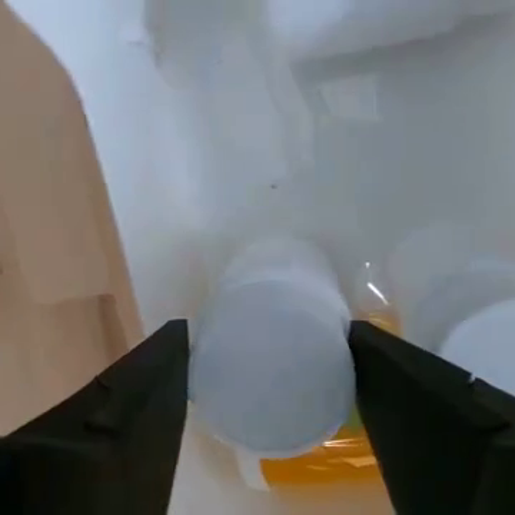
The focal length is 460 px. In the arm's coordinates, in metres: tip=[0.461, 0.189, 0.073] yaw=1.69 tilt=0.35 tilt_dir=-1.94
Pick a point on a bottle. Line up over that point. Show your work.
Bottle: pixel (269, 364)
Where the gripper would land: (275, 337)
Gap right in the image ≈ 0.002 m
Gap up in the image ≈ -0.001 m
Image right, in the arm's axes = (cos(yaw), sin(yaw)) = (cos(1.69), sin(1.69)) = (-0.119, 0.993)
Image up, in the arm's axes = (-sin(yaw), cos(yaw)) = (-0.993, -0.119)
Move = gap right × image right + gap up × image up = 0.002 × (-0.119, 0.993) + (-0.001) × (-0.993, -0.119) = (0.001, 0.002) m
Target = tip + move = (0.461, 0.189) + (0.001, 0.002) = (0.462, 0.191) m
Distance to move = √(0.001² + 0.002²) = 0.002 m
Lined up to begin with (within 0.02 m)? 0.002 < 0.02, so yes
